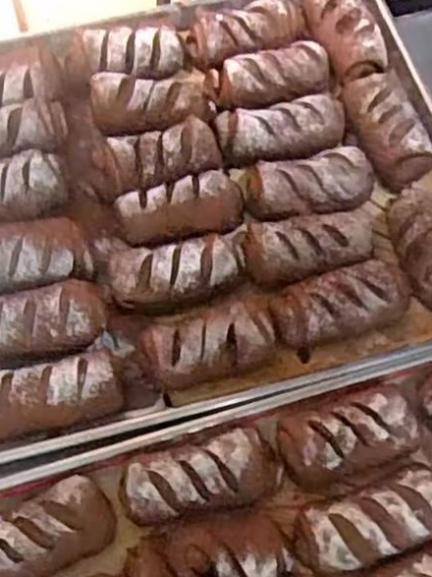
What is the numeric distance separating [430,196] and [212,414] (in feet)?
0.91

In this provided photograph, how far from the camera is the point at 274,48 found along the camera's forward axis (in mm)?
708

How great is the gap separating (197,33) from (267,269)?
0.24m

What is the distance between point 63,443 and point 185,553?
121 mm

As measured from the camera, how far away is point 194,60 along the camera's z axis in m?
0.72

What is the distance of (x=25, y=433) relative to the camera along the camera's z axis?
543 millimetres

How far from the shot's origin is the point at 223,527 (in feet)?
1.71

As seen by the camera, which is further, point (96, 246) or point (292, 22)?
point (292, 22)

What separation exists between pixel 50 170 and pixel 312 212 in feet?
0.75

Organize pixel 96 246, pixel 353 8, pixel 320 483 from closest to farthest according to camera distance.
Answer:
pixel 320 483 → pixel 96 246 → pixel 353 8

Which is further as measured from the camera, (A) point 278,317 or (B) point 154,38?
(B) point 154,38

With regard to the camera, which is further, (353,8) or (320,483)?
(353,8)

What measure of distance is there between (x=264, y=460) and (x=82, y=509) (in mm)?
136

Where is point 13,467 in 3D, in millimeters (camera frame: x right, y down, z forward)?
(-151, 133, 531)

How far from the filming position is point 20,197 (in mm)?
623

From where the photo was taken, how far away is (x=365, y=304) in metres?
0.59

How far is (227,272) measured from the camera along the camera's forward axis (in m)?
0.60

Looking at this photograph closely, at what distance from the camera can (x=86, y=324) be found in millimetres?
578

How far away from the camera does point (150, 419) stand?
1.830 feet

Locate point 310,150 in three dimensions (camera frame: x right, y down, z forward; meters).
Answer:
(0.084, -0.122, 0.672)

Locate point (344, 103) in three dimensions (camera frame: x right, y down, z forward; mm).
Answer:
(116, -167, 689)

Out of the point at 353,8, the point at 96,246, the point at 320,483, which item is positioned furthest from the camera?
the point at 353,8

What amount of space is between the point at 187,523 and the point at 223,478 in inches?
1.65
